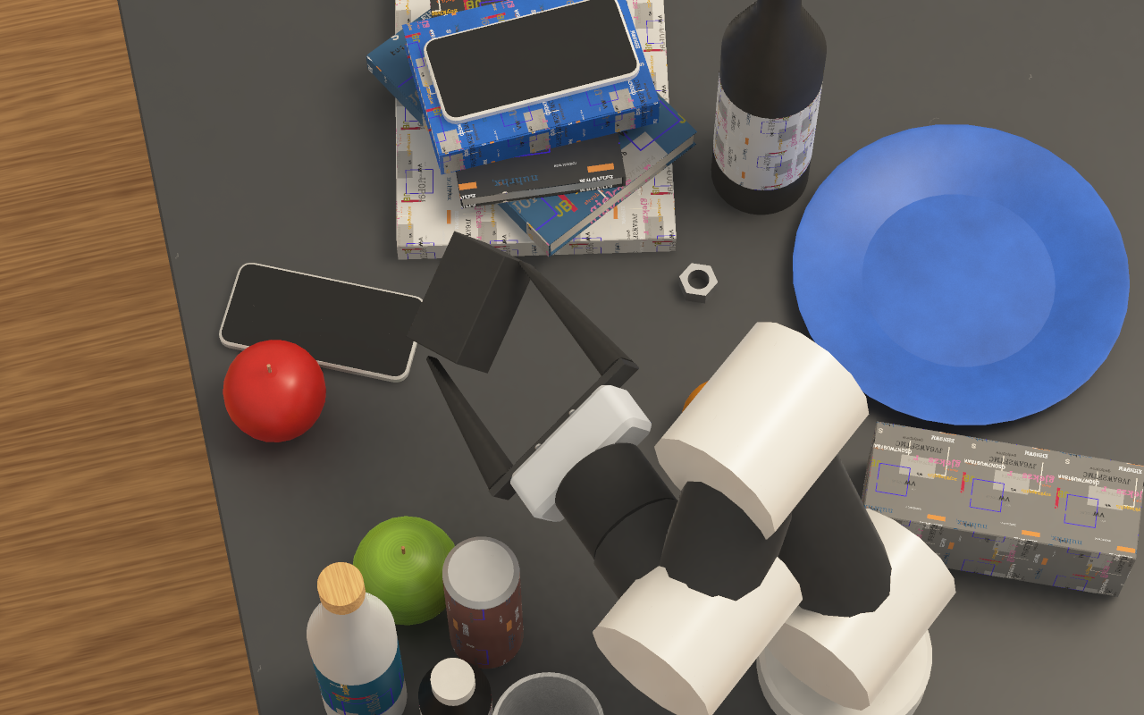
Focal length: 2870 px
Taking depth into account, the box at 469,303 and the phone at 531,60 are 0.27 m apart.
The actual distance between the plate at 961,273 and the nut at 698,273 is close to 0.20 m.
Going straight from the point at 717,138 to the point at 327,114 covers 0.32 m.
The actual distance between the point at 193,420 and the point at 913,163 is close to 0.91 m.
